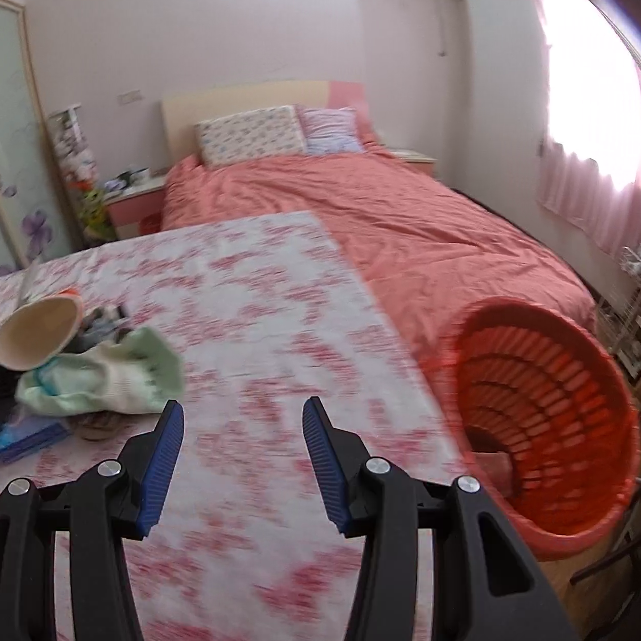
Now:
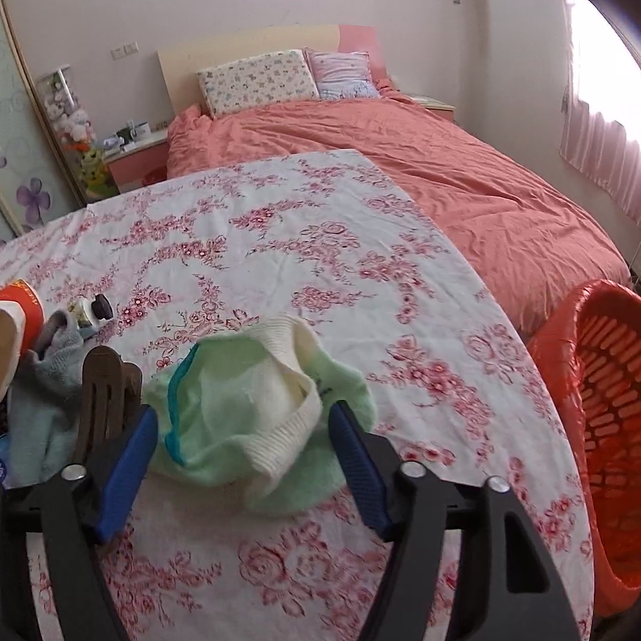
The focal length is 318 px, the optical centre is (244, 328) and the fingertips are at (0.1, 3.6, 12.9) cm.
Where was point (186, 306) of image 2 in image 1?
[175, 314]
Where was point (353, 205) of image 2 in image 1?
[294, 254]
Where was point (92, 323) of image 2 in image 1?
[117, 319]
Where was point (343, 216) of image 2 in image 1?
[285, 261]
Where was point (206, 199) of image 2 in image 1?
[193, 248]
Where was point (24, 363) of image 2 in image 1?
[77, 333]
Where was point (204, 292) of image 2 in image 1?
[186, 306]
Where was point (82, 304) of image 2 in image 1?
[107, 308]
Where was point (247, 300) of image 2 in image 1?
[213, 311]
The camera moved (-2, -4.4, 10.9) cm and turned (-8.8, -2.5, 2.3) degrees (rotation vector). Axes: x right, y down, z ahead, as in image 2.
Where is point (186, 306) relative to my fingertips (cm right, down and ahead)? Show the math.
In image 1: (175, 314)
Lens distortion: small
Corrected for the turn = (175, 314) rotated by (8.8, 2.5, -2.3) degrees = (187, 267)
Disparity in y = 267 - 306 = -39 px
Pixels from centre = 267 - 328 = -61 px
Depth = (focal length * move down - pixels from centre * move ahead) / disparity = (318 * (-4.4) - (-61) * 10.9) / (-39) = (-1399.2 - (-664.9)) / (-39) = -734.3 / (-39) = 18.8 cm
Right of the camera = (x - centre x) * depth / focal length = (186 - 244) * 18.8 / 318 = -3.4 cm
Down from the camera = (y - centre y) * depth / focal length = (306 - 328) * 18.8 / 318 = -1.3 cm
Offset = (right, down, depth) - fingertips = (-3.4, -1.3, 18.8) - (0.1, 3.6, 12.9) = (-3.5, -4.9, 5.9) cm
Between the fingers? no
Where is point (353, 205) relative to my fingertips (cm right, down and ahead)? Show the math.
In image 1: (294, 254)
Lens distortion: too large to triangulate
Depth ≈ 23.3 cm
Right of the camera ≈ 8.8 cm
Down from the camera ≈ -9.9 cm
Offset = (right, down, depth) - fingertips = (8.8, -9.9, 23.3) - (0.1, 3.6, 12.9) = (8.7, -13.5, 10.4) cm
Between the fingers? no
